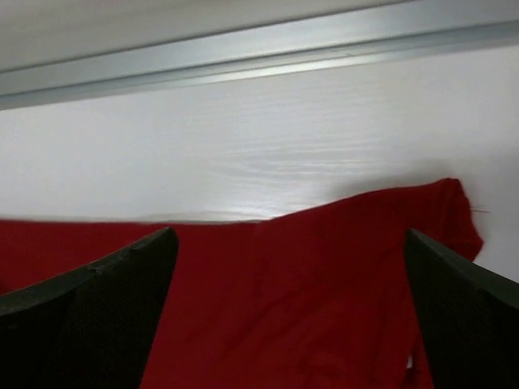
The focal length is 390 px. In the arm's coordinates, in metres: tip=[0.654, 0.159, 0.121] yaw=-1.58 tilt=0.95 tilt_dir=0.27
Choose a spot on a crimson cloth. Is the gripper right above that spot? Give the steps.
Crimson cloth: pixel (288, 329)
Spot straight below the gripper: (346, 224)
Gap right in the picture: about -0.037 m
Gap up in the picture: about -0.066 m
Picture right, in the arm's axes = (cos(yaw), sin(yaw)) = (cos(-1.58), sin(-1.58)) = (-0.009, -1.000)
Picture up, in the arm's axes = (-sin(yaw), cos(yaw)) = (1.000, -0.009)
Move = gap right * picture right + gap up * picture up = -0.037 * (-0.009, -1.000) + (-0.066) * (1.000, -0.009) = (-0.066, 0.038) m
Goal = tip + move = (0.654, 0.159) + (-0.066, 0.038) = (0.588, 0.197) m
Length of the move = sqrt((-0.066)^2 + 0.038^2) = 0.076 m
Lined up (within 0.02 m)? 0.076 >= 0.02, so no
